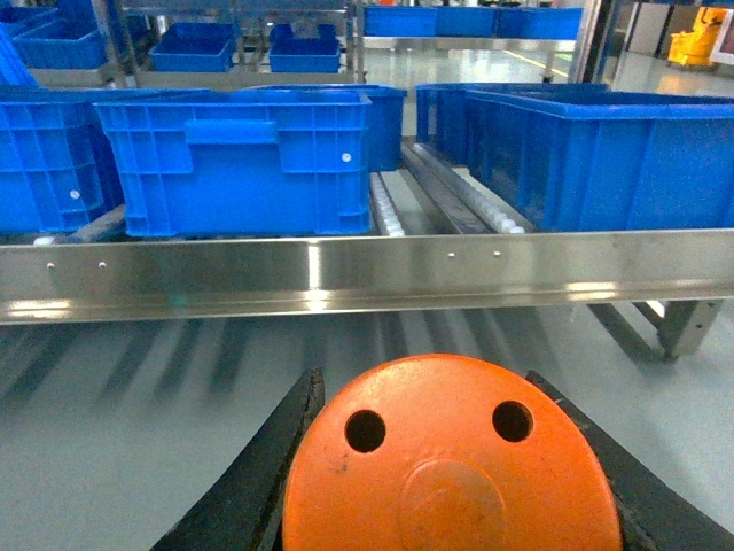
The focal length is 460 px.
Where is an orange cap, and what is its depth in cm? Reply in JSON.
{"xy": [439, 452], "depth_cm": 6.5}
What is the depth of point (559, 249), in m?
0.574
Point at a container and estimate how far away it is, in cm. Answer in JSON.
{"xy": [260, 161], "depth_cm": 55.0}
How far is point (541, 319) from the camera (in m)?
1.019
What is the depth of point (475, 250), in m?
0.565
